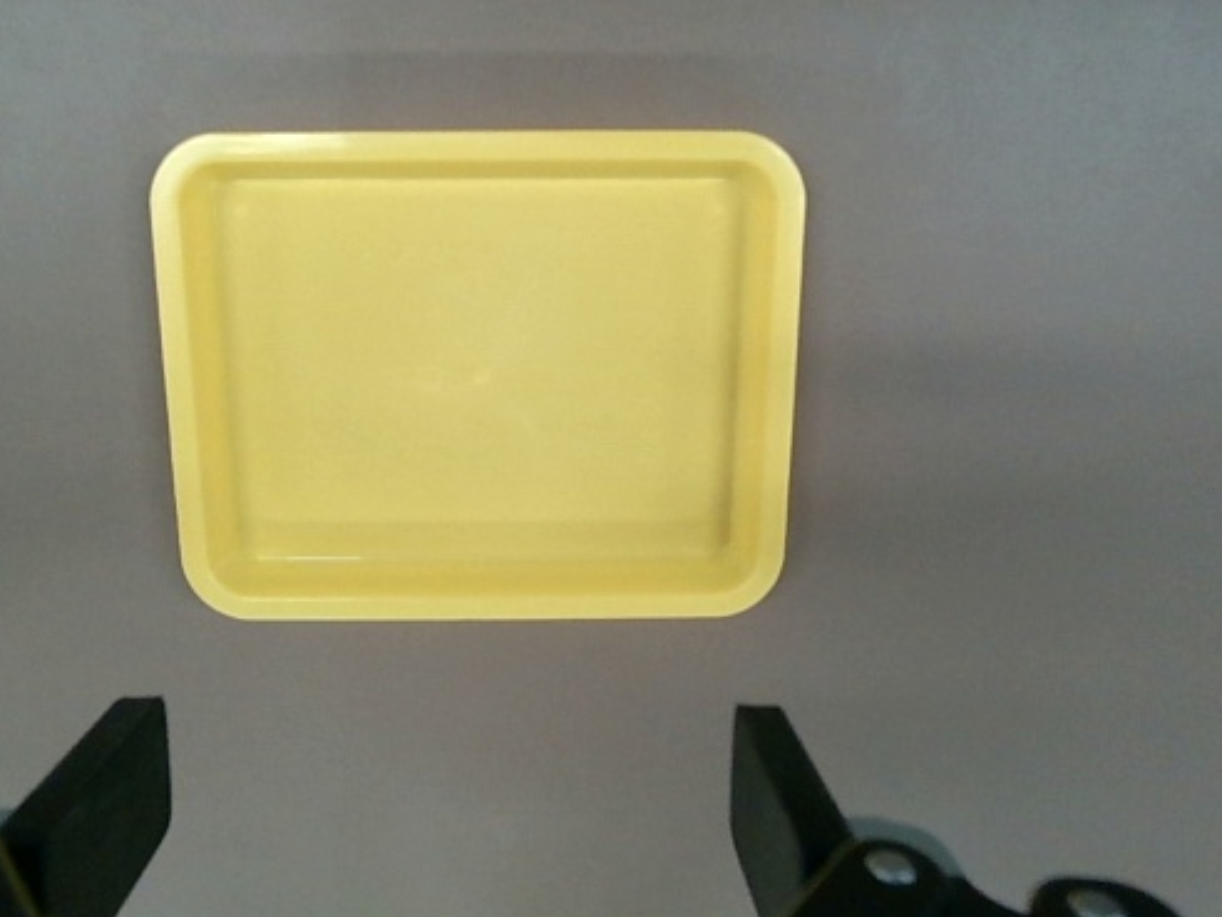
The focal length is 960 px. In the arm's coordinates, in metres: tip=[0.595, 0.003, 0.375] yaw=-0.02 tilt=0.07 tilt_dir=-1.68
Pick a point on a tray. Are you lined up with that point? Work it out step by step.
Tray: at (483, 366)
Going straight down, the gripper lands at: (503, 357)
Offset right in the image ≈ -0.011 m
Offset up in the image ≈ -0.005 m
Image right, in the arm's axes = (cos(yaw), sin(yaw)) = (cos(-0.02), sin(-0.02)) = (1.000, -0.020)
Image up, in the arm's axes = (-sin(yaw), cos(yaw)) = (0.020, 1.000)
Move = offset right × image right + offset up × image up = -0.011 × (1.000, -0.020) + (-0.005) × (0.020, 1.000) = (-0.011, -0.005) m
New position = tip + move = (0.595, 0.003) + (-0.011, -0.005) = (0.584, -0.002) m
Length of the move = √((-0.011)² + (-0.005)²) = 0.012 m
Lined up (within 0.02 m)? 0.012 < 0.02, so yes
